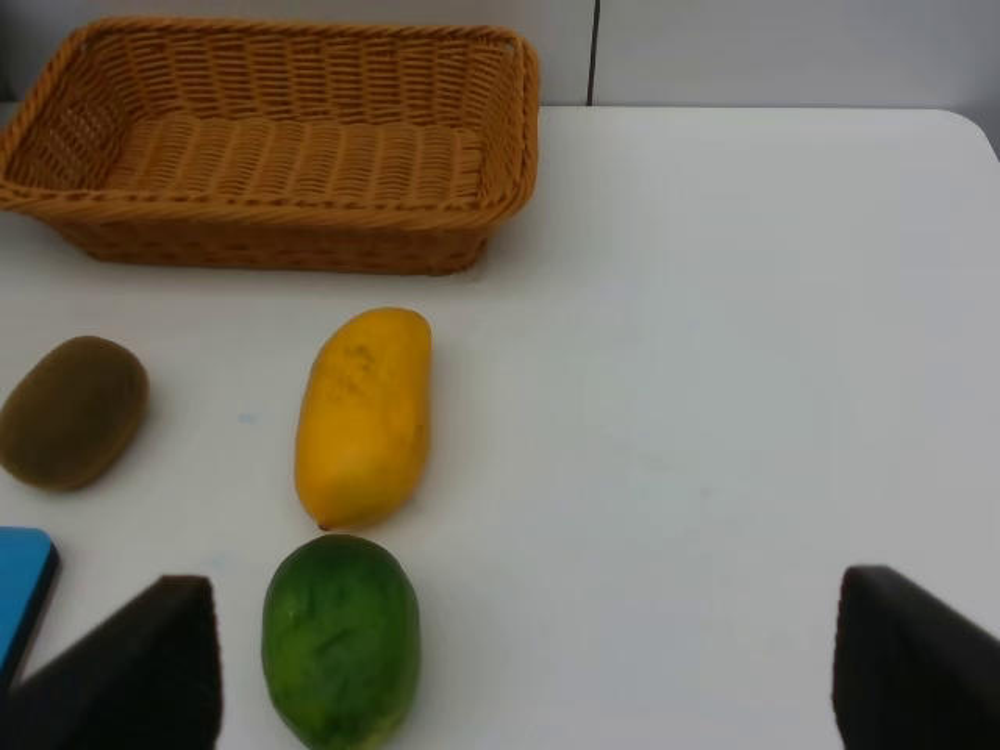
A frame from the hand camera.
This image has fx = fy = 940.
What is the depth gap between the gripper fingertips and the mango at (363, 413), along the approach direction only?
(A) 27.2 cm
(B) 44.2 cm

A

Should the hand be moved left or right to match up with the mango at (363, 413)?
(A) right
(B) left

B

